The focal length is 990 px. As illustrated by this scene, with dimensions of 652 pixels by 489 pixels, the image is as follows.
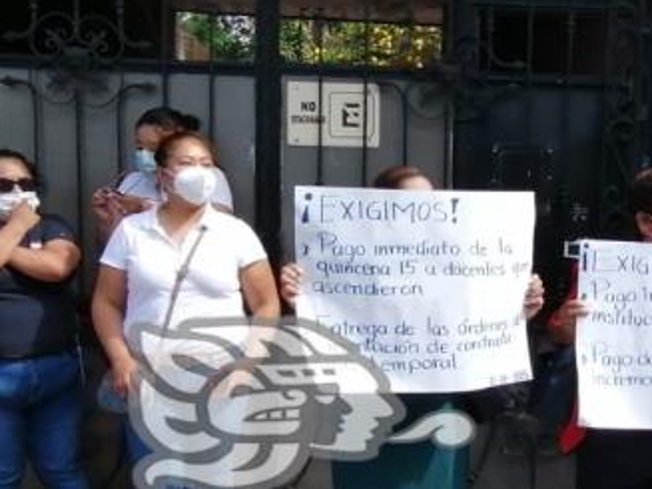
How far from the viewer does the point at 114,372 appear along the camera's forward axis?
3495mm

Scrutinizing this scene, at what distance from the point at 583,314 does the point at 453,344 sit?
41 centimetres

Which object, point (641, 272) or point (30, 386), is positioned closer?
point (641, 272)

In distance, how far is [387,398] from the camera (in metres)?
2.98

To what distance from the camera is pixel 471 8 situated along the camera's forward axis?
4427 millimetres

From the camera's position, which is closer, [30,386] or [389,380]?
[389,380]

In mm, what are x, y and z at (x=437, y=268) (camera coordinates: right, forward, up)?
(337, 2975, -72)

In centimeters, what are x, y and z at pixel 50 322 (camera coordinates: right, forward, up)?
(-101, 387, -30)

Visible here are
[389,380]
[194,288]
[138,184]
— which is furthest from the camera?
[138,184]

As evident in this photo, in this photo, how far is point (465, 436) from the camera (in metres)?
3.07

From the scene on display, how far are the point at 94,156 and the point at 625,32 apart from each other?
2.43 meters

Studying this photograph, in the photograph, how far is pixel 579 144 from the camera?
4473 millimetres

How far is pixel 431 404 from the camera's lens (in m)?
3.01

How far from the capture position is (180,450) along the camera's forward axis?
3631 millimetres

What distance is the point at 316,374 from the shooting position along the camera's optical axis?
3.08m

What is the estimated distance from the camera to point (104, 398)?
3843 mm

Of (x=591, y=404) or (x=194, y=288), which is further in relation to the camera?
(x=194, y=288)

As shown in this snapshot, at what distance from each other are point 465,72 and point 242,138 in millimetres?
1035

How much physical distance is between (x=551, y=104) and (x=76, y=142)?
211cm

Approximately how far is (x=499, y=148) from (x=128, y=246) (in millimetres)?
1810

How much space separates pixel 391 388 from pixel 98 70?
2.30 meters

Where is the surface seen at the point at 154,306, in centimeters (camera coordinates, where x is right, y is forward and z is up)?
(-57, 347, -21)

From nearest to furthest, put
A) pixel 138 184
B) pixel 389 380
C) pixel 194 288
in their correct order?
pixel 389 380 < pixel 194 288 < pixel 138 184
